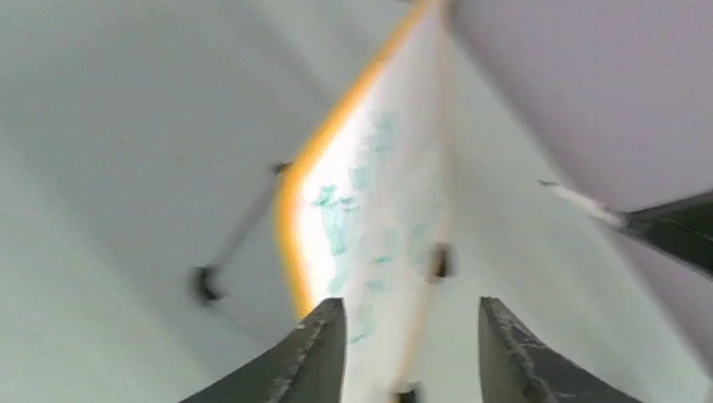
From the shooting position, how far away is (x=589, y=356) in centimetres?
57.7

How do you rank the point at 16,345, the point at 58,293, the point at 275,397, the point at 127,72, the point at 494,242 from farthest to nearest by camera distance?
the point at 494,242
the point at 127,72
the point at 58,293
the point at 16,345
the point at 275,397

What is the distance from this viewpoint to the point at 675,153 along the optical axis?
0.746m

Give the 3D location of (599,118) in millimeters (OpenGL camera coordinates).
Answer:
(356, 122, -805)

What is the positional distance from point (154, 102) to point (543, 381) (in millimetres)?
398

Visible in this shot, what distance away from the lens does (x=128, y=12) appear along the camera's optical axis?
0.473 m

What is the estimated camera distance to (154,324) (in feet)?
1.059

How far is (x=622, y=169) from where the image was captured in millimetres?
795

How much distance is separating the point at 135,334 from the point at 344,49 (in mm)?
428

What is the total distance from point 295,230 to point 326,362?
3.89 inches

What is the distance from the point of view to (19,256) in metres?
0.305

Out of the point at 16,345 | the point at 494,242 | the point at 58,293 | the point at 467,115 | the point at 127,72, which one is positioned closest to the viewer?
the point at 16,345

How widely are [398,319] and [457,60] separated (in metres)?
0.595

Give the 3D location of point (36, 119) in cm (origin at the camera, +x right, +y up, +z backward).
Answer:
(-18.8, 4.8, -36.2)

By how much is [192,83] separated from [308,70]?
0.146 m

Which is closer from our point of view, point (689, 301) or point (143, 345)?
point (143, 345)

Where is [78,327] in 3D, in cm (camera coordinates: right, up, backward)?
(-13.9, -6.4, -29.8)

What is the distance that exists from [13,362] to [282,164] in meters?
0.244

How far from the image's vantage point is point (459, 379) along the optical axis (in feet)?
1.436

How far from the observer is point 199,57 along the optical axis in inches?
19.33

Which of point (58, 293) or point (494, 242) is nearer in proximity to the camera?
point (58, 293)

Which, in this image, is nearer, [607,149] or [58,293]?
[58,293]

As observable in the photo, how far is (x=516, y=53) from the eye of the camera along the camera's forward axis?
2.857ft
